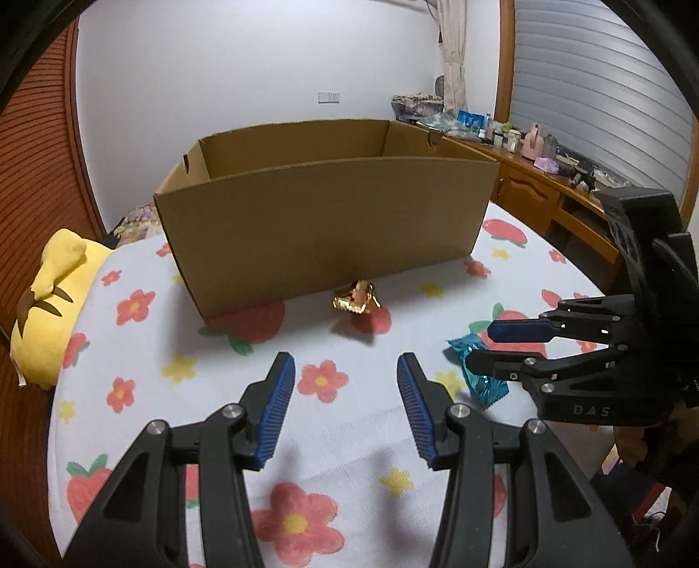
Not the length, the width: how wide is the gold-wrapped snack at (355, 298) (millimetres)? 32 mm.
How far is the flower-and-strawberry bedsheet at (350, 437) from me, looking through this camera (millimetres)? 153 mm.
Depth of the open cardboard box at (323, 219) from the viewer (millimetres)? 195 mm.
